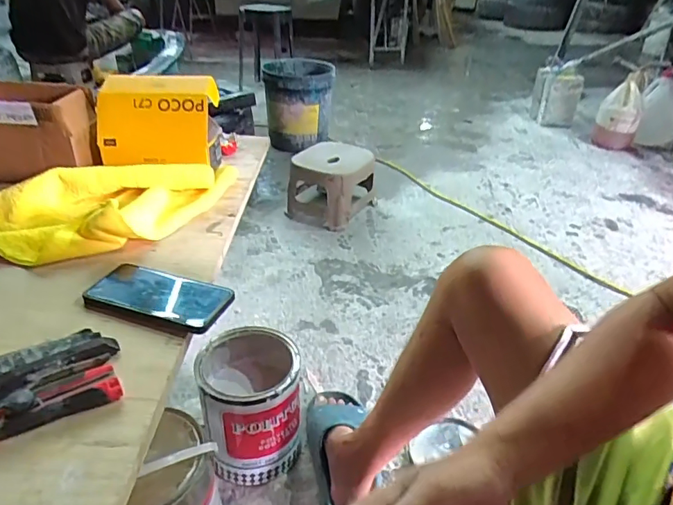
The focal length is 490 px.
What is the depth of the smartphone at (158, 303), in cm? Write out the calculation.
Edges: (94, 283), (222, 314)
True size across the view ≈ 15.6 cm
Apparent size = sqrt((222 - 94)^2 + (314 - 283)^2) = 132 px
Distance = focal length * true size / apparent size = 490 * 15.6 / 132 = 57.9 cm
